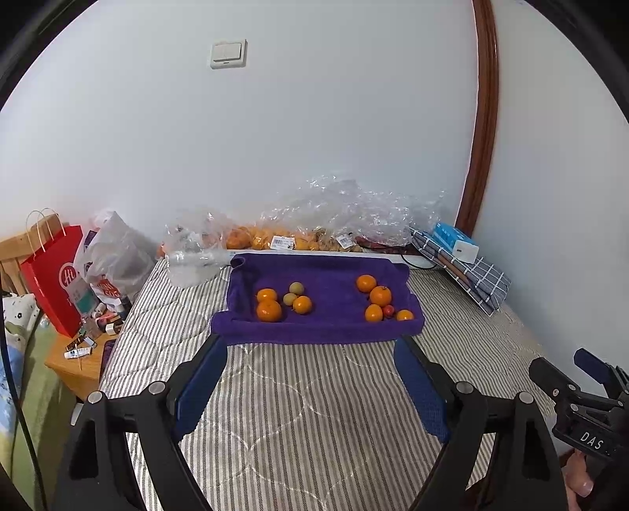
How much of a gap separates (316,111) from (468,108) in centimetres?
52.6

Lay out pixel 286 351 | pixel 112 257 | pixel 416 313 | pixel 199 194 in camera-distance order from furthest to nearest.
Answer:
pixel 199 194 > pixel 112 257 > pixel 416 313 > pixel 286 351

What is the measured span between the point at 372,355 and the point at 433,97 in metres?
0.73

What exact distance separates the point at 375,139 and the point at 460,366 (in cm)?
59.0

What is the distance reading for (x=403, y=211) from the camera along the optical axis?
626 mm

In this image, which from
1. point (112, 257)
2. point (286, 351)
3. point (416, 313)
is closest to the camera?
point (286, 351)

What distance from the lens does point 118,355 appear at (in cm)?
28.9

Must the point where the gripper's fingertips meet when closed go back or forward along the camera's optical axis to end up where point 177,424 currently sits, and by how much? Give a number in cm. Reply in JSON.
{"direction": "back", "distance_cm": 7.4}

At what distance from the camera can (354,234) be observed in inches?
25.21

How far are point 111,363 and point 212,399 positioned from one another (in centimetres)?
19.6

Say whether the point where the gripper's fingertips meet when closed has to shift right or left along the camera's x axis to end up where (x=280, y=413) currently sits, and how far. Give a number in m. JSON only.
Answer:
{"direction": "left", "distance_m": 0.038}

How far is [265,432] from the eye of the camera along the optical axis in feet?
0.80

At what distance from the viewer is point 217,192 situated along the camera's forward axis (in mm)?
592

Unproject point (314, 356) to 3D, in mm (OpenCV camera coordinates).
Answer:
(6, 129, 354)

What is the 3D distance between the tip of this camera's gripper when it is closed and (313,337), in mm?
246

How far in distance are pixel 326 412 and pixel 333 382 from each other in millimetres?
50

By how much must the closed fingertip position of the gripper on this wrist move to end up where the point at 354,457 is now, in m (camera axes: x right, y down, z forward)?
(0.053, 0.186, 0.093)

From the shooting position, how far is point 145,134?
17.80 inches

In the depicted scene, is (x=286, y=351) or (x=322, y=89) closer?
(x=286, y=351)

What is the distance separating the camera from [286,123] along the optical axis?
1.724 ft

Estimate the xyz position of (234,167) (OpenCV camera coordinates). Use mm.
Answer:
(-198, -273, 564)

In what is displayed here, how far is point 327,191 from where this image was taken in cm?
63.0

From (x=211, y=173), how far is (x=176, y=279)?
0.33m

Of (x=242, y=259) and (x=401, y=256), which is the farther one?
(x=401, y=256)

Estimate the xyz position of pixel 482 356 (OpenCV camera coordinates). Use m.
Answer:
(0.330, 0.161, 0.356)

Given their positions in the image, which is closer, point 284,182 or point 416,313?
point 416,313

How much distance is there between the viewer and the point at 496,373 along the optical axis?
318 mm
